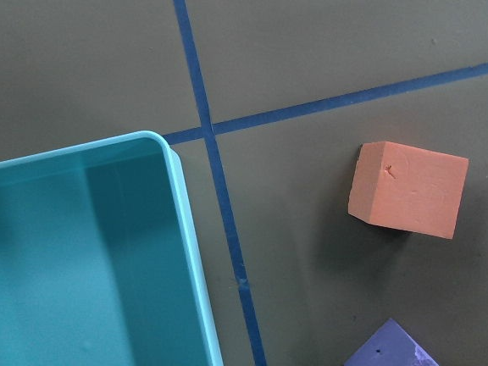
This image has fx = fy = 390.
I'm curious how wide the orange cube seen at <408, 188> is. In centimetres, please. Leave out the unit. 8.2
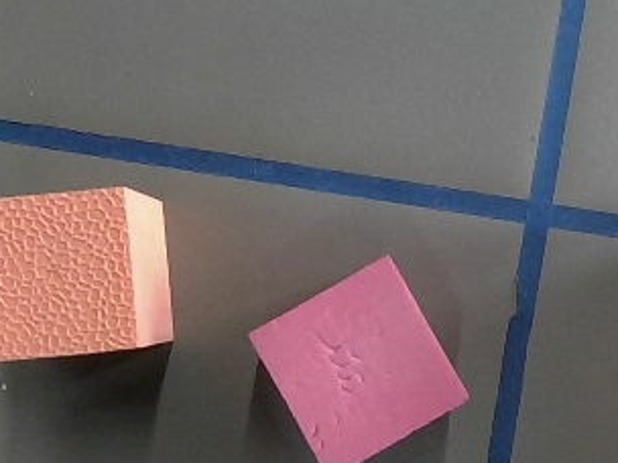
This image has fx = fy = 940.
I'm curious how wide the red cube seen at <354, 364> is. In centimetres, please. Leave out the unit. 5.9
